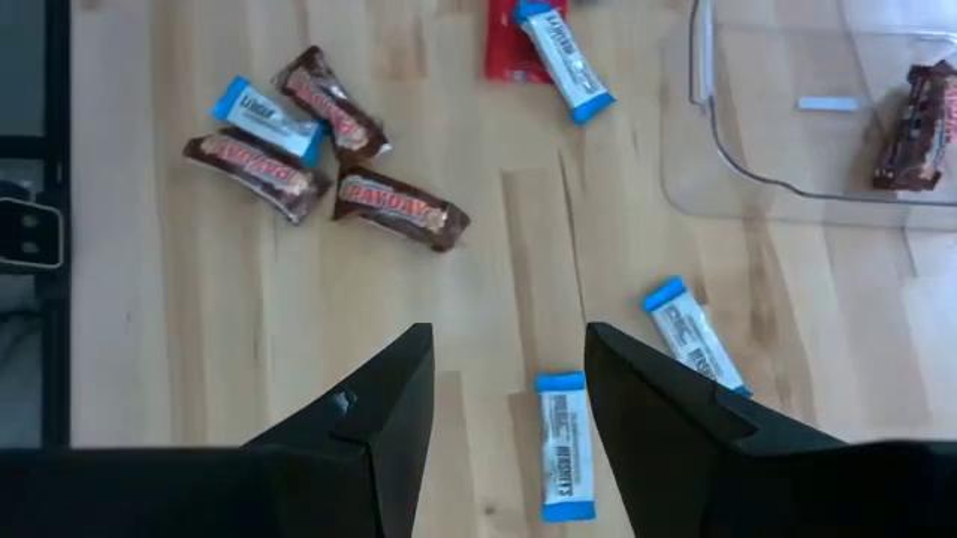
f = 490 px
Say whether the red wrapper near 513,62 is less than 6 inches from the pincer tips.
=> Nope
How far away is the dark brown candy bar near 377,199 from the hand's fingertips in inches? Just the number.
=> 9.6
